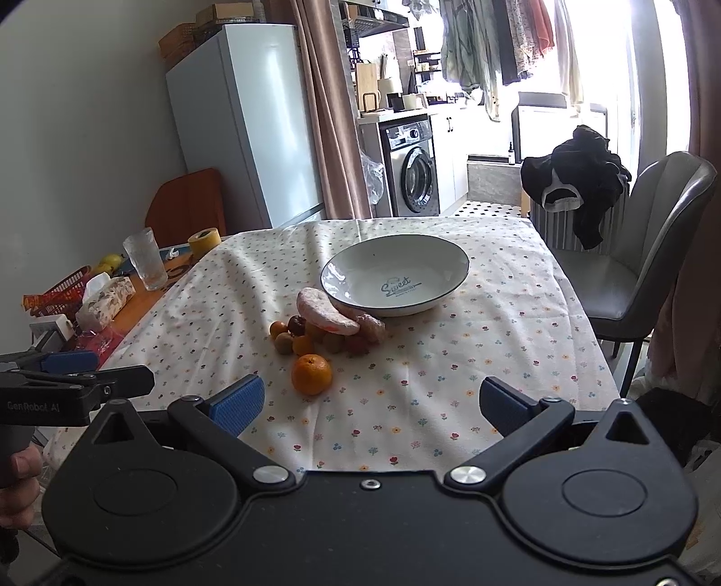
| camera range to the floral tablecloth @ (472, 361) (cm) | 33.1 |
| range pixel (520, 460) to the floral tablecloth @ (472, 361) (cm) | 28.2 |
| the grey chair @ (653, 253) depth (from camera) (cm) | 58.2 |
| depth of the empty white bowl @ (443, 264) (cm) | 47.0 |
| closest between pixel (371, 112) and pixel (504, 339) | pixel (504, 339) |
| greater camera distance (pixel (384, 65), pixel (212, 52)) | pixel (384, 65) |
